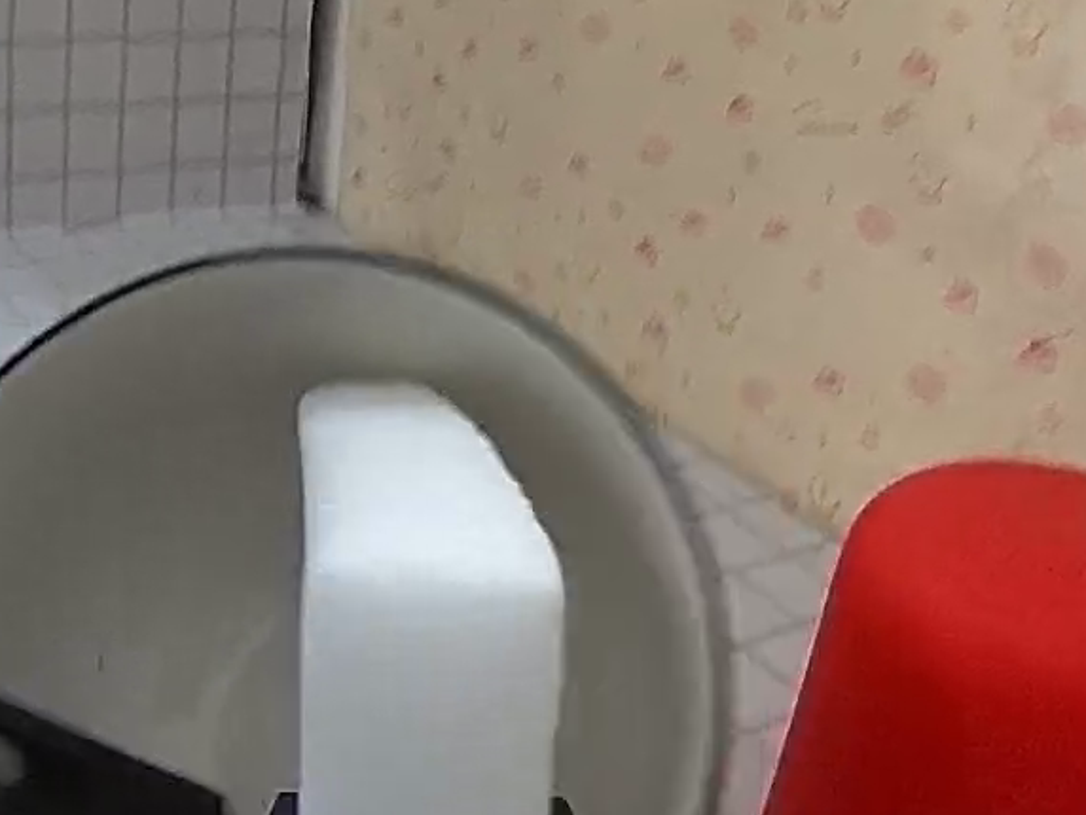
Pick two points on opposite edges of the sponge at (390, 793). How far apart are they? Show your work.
Physical span ≈ 1.7 cm
Endpoints: (300, 793), (550, 794)
Span in the image = √((550 − 300)² + (794 − 793)²) = 250 px
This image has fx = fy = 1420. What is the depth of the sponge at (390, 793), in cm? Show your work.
Distance = focal length × physical span / span in the image = 1420 × 1.7 / 250 = 9.7 cm
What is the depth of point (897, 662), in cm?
18.1
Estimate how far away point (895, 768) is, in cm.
18.3
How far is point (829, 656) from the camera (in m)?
0.199
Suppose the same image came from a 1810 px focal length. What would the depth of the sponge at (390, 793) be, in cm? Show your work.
Distance = focal length × physical span / span in the image = 1810 × 1.7 / 250 = 12.3 cm
